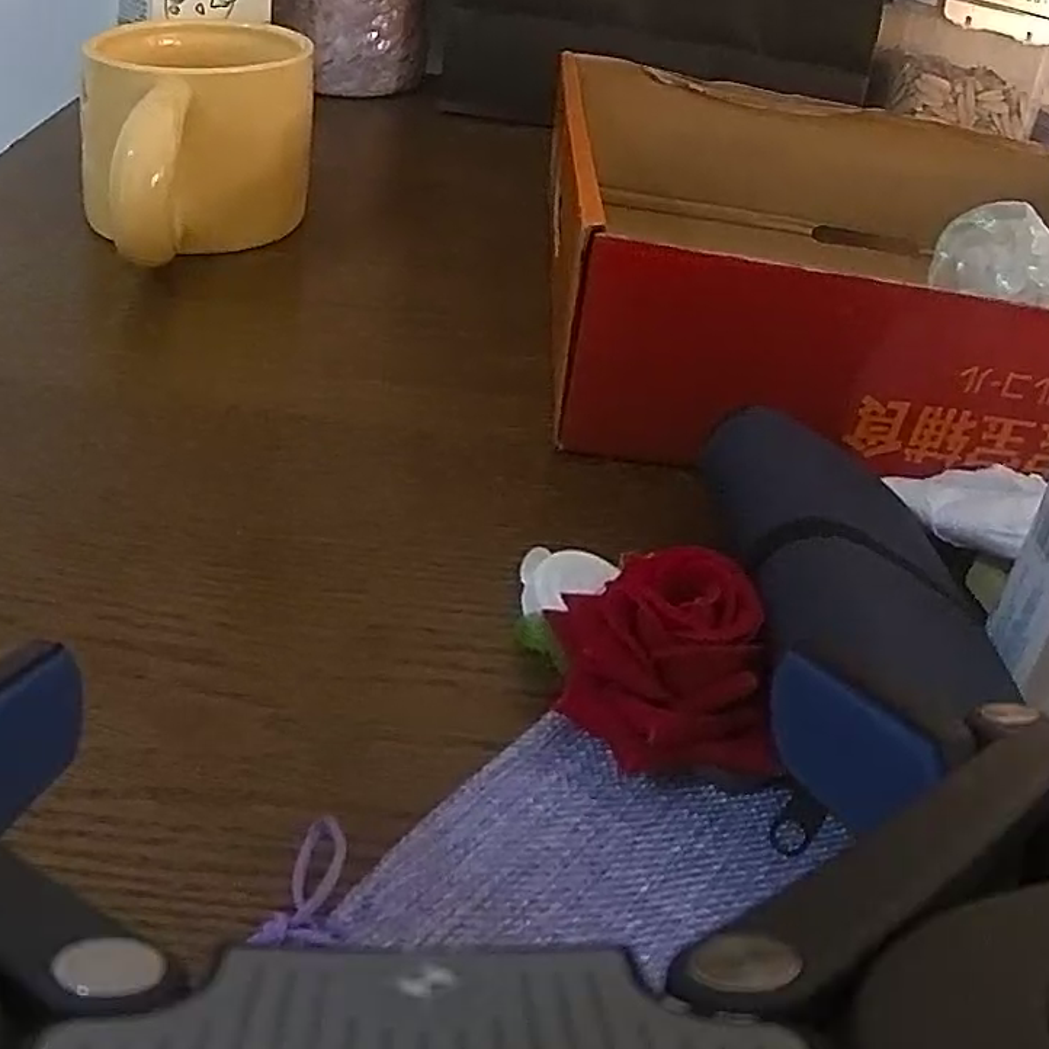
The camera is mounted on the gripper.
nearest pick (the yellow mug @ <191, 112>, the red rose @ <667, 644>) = the red rose
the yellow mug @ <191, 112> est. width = 9.3 cm
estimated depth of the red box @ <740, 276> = 29.1 cm
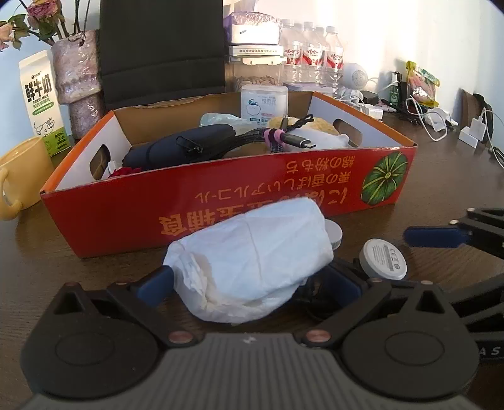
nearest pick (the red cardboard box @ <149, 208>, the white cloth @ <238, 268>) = the white cloth
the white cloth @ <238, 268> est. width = 5.7 cm
